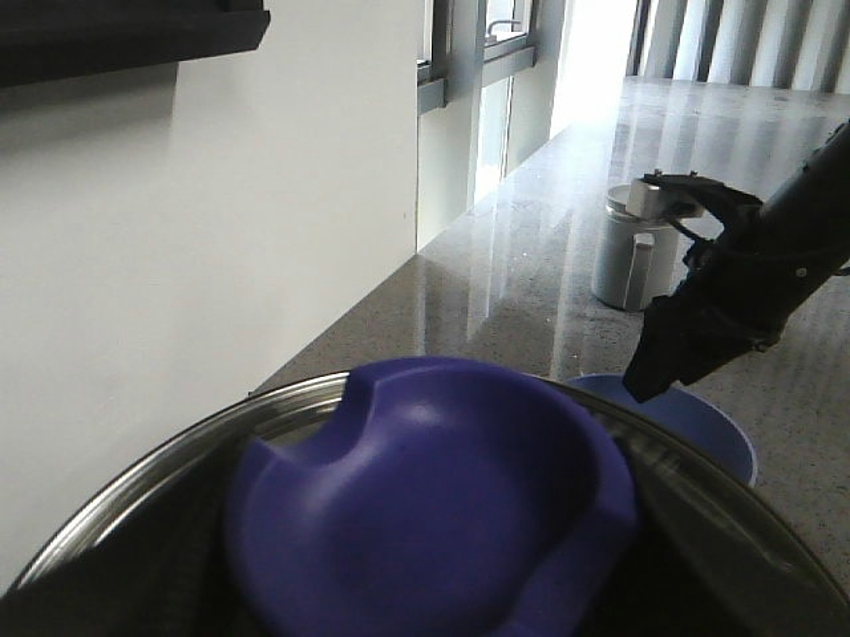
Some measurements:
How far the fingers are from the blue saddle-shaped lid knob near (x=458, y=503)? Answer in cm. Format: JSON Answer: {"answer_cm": 2.0}
